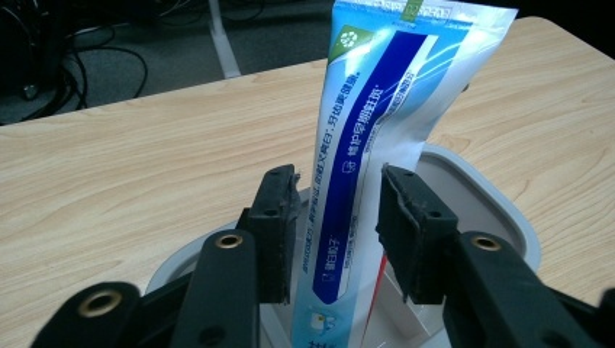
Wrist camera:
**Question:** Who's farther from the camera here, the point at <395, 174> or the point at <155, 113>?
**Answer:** The point at <155, 113>.

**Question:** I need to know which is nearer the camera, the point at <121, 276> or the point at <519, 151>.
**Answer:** The point at <121, 276>.

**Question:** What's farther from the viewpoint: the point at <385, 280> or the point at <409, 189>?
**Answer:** The point at <385, 280>.

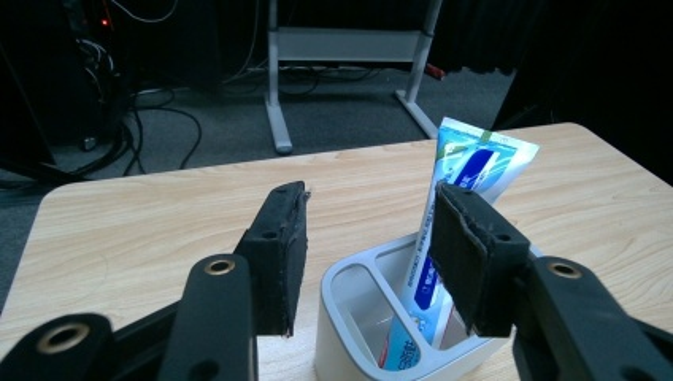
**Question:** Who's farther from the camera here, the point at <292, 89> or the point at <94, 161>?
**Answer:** The point at <292, 89>.

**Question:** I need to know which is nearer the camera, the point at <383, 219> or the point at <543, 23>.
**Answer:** The point at <383, 219>.

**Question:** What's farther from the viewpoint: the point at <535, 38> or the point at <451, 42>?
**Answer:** The point at <451, 42>.

